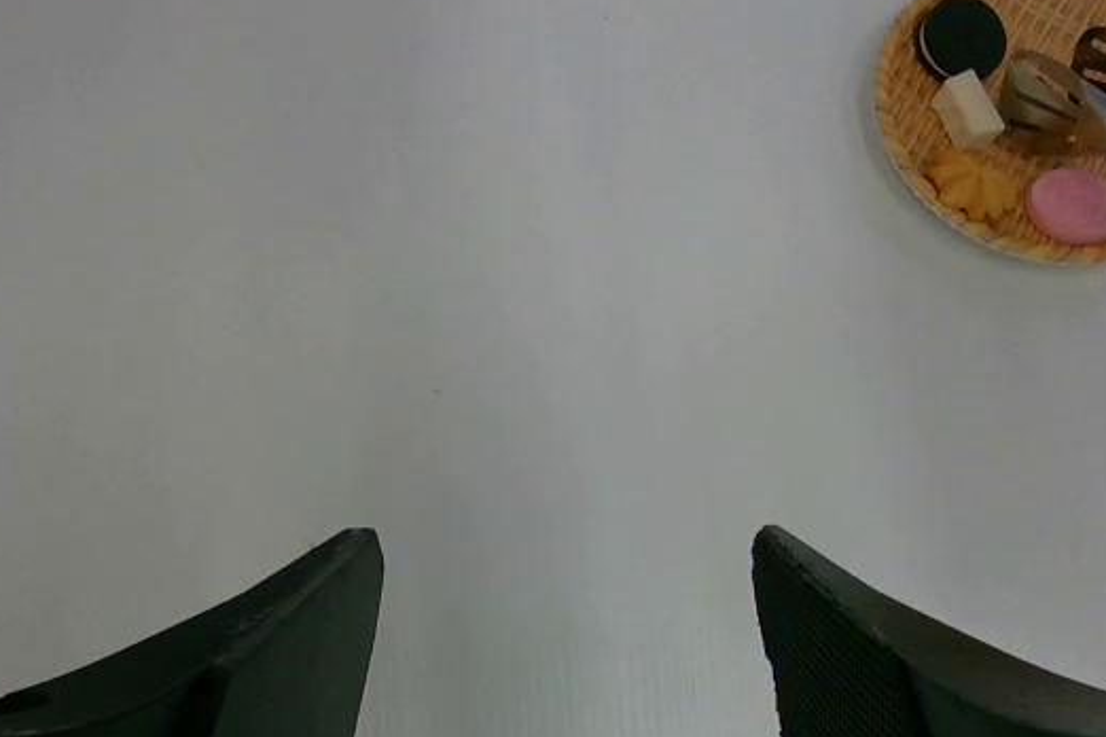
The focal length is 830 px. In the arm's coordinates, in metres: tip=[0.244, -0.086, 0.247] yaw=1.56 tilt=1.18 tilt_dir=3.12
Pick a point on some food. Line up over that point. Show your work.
Food: at (1075, 206)
Spot straight below the gripper: (563, 640)
Gap right in the picture ≈ 0.251 m
Gap up in the picture ≈ 0.203 m
Picture right, in the arm's axes = (cos(yaw), sin(yaw)) = (cos(1.56), sin(1.56)) = (0.011, 1.000)
Picture up, in the arm's axes = (-sin(yaw), cos(yaw)) = (-1.000, 0.011)
Move = gap right * picture right + gap up * picture up = 0.251 * (0.011, 1.000) + 0.203 * (-1.000, 0.011) = (-0.200, 0.253) m
New position = tip + move = (0.244, -0.086) + (-0.200, 0.253) = (0.044, 0.167) m
Distance to move = sqrt((-0.200)^2 + 0.253^2) = 0.323 m
Already lined up (within 0.02 m)? 0.323 >= 0.02, so no
